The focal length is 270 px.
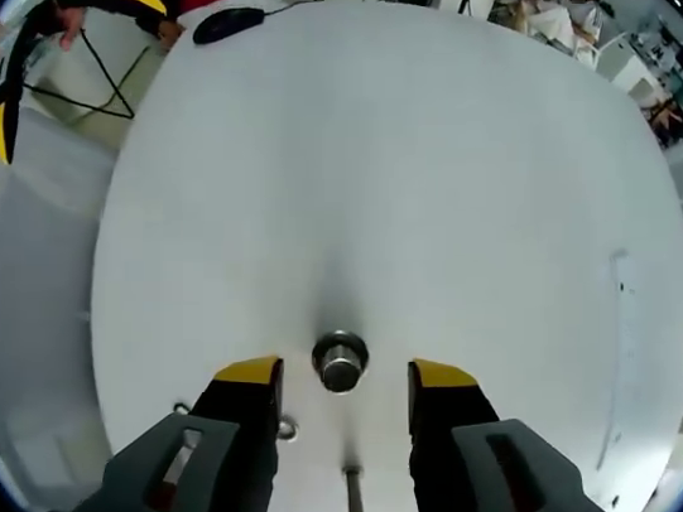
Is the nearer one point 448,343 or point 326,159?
point 448,343

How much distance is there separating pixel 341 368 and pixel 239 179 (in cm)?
16.8

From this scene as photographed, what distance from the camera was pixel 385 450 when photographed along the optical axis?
15.8cm

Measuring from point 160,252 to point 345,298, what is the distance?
15.7 cm

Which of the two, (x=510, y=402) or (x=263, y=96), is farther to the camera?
(x=263, y=96)

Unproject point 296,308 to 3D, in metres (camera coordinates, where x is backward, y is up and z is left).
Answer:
(-0.182, -0.036, 0.031)

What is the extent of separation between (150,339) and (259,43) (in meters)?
0.36

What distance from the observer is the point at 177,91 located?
0.23 metres

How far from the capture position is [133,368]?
166mm

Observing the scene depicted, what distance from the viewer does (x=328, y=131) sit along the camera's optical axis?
0.21m

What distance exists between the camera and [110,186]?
0.676 feet

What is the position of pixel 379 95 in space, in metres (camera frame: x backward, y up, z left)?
(-0.227, 0.157, -0.038)

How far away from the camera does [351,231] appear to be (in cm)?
19.5

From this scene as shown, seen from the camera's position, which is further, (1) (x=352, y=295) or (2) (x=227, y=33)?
(2) (x=227, y=33)

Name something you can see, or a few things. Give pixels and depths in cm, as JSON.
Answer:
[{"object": "large grey bolt", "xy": [340, 362], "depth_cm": 11.2}]

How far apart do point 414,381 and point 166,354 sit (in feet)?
0.62

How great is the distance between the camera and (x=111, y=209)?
19.9 cm

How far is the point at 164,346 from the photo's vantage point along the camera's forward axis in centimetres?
17.2
